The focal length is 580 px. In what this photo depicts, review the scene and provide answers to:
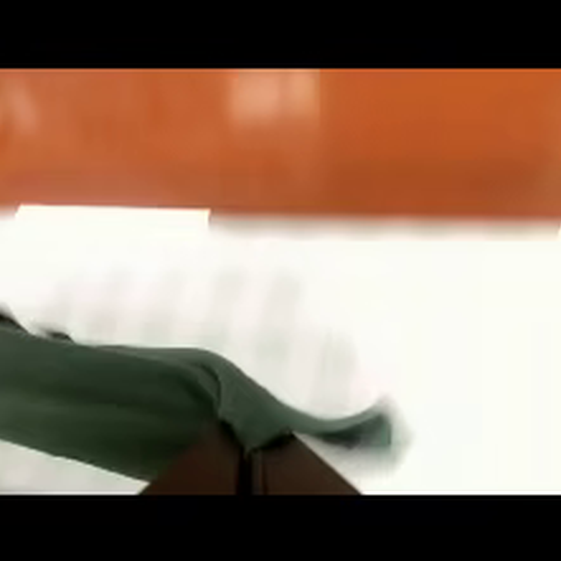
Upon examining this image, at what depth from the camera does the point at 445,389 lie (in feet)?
1.988

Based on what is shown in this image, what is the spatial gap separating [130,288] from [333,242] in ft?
0.864

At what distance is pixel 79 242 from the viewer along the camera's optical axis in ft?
2.614

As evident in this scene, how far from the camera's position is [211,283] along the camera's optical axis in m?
0.716

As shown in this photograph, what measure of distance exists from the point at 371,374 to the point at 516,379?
14.0cm

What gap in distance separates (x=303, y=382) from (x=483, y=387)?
0.601 feet

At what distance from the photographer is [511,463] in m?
0.558

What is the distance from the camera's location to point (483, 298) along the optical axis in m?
0.628

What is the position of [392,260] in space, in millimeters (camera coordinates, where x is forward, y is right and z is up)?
(682, 128, 23)

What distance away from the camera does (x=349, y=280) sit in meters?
0.671

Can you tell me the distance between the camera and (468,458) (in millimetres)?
571

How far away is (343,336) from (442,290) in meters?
0.117

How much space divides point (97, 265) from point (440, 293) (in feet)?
1.434

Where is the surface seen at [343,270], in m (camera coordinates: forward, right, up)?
(0.680, 0.073, 0.011)

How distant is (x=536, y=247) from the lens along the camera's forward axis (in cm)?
65.6

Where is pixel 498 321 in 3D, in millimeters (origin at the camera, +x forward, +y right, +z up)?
(617, 225, -43)

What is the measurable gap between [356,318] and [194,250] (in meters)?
0.227

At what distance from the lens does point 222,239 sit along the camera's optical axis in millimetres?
746
